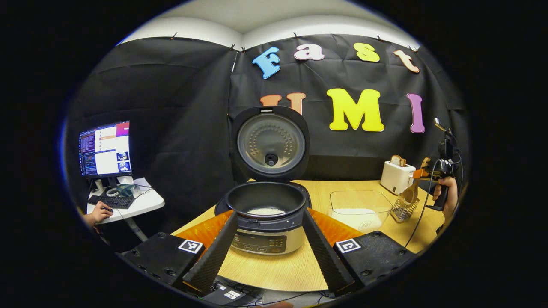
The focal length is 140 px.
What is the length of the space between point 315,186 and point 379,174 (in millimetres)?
446

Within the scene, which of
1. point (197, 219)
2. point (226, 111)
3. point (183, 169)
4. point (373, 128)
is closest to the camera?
point (197, 219)

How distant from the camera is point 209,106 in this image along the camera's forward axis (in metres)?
0.846

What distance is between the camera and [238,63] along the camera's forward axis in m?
0.912

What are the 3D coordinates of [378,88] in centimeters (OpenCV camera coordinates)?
(62.0, -45.1, 52.3)

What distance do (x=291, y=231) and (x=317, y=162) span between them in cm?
64.0

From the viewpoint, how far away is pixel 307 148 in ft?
1.221

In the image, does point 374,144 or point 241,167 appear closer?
point 241,167

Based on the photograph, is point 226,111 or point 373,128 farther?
point 226,111

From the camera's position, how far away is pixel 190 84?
67.8 cm

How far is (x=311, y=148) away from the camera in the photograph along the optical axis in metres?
0.796

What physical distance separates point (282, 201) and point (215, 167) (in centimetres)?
73.4

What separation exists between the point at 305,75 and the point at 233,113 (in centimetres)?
61.0

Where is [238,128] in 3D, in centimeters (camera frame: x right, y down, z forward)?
(-10.1, -9.2, 37.8)

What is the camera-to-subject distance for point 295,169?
1.314 ft

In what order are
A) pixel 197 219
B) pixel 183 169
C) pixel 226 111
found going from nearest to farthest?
pixel 197 219 < pixel 183 169 < pixel 226 111

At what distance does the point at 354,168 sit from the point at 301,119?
0.599 m

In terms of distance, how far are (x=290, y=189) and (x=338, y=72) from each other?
2.740 ft

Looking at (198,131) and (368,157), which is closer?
(368,157)

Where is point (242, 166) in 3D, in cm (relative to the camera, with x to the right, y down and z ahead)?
(-9.7, 3.7, 42.9)

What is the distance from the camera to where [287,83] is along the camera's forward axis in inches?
32.14

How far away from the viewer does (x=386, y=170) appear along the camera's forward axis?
54.9 cm

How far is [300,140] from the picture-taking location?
36.6 centimetres
